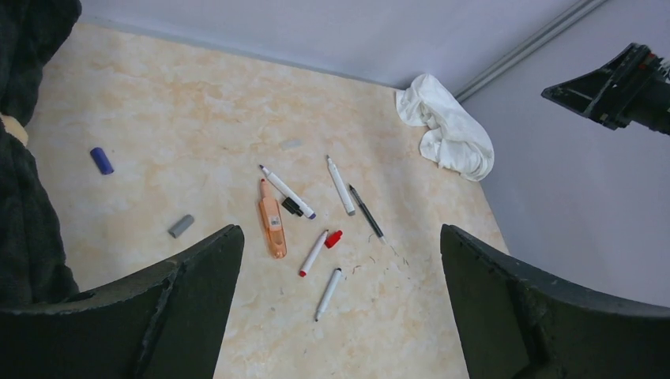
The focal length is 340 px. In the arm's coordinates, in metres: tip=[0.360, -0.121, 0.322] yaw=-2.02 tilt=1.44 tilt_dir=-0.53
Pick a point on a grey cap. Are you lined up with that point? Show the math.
Grey cap: at (181, 227)
Where the gripper would land if lowered straight down: (192, 331)
Error right in the picture ≈ -0.040 m
Error up in the picture ≈ 0.111 m
Picture right, in the arm's axes = (cos(yaw), sin(yaw)) = (cos(-2.02), sin(-2.02)) = (-0.434, -0.901)
Picture up, in the arm's axes = (-sin(yaw), cos(yaw)) = (0.901, -0.434)
Move = error right * picture right + error up * picture up = -0.040 * (-0.434, -0.901) + 0.111 * (0.901, -0.434) = (0.117, -0.012) m
Target = tip + move = (0.360, -0.121) + (0.117, -0.012) = (0.477, -0.133) m
Distance to move = sqrt(0.117^2 + (-0.012)^2) = 0.118 m
Lined up (within 0.02 m)? 0.118 >= 0.02, so no
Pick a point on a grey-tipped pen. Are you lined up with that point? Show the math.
Grey-tipped pen: at (341, 185)
Where the gripper would land if lowered straight down: (192, 331)
Error right in the picture ≈ 0.186 m
Error up in the picture ≈ 0.244 m
Picture right, in the arm's axes = (cos(yaw), sin(yaw)) = (cos(-2.02), sin(-2.02)) = (-0.434, -0.901)
Picture up, in the arm's axes = (-sin(yaw), cos(yaw)) = (0.901, -0.434)
Move = error right * picture right + error up * picture up = 0.186 * (-0.434, -0.901) + 0.244 * (0.901, -0.434) = (0.139, -0.273) m
Target = tip + move = (0.360, -0.121) + (0.139, -0.273) = (0.499, -0.394) m
Distance to move = sqrt(0.139^2 + (-0.273)^2) = 0.306 m
Lined up (within 0.02 m)? 0.306 >= 0.02, so no
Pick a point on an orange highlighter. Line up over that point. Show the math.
Orange highlighter: at (272, 219)
Where the gripper would land if lowered straight down: (192, 331)
Error right in the picture ≈ 0.071 m
Error up in the picture ≈ 0.149 m
Picture right, in the arm's axes = (cos(yaw), sin(yaw)) = (cos(-2.02), sin(-2.02)) = (-0.434, -0.901)
Picture up, in the arm's axes = (-sin(yaw), cos(yaw)) = (0.901, -0.434)
Move = error right * picture right + error up * picture up = 0.071 * (-0.434, -0.901) + 0.149 * (0.901, -0.434) = (0.103, -0.129) m
Target = tip + move = (0.360, -0.121) + (0.103, -0.129) = (0.463, -0.250) m
Distance to move = sqrt(0.103^2 + (-0.129)^2) = 0.165 m
Lined up before moving (within 0.02 m)? 0.165 >= 0.02, so no
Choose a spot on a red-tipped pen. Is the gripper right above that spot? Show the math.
Red-tipped pen: at (314, 253)
Where the gripper would land if lowered straight down: (192, 331)
Error right in the picture ≈ 0.143 m
Error up in the picture ≈ 0.119 m
Picture right, in the arm's axes = (cos(yaw), sin(yaw)) = (cos(-2.02), sin(-2.02)) = (-0.434, -0.901)
Picture up, in the arm's axes = (-sin(yaw), cos(yaw)) = (0.901, -0.434)
Move = error right * picture right + error up * picture up = 0.143 * (-0.434, -0.901) + 0.119 * (0.901, -0.434) = (0.045, -0.180) m
Target = tip + move = (0.360, -0.121) + (0.045, -0.180) = (0.405, -0.301) m
Distance to move = sqrt(0.045^2 + (-0.180)^2) = 0.186 m
Lined up (within 0.02 m)? 0.186 >= 0.02, so no
